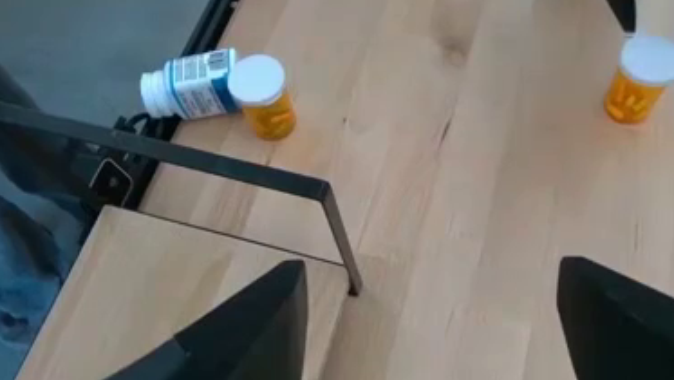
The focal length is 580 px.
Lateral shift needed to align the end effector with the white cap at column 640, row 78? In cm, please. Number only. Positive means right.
18.1

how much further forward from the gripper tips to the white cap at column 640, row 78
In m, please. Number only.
0.341

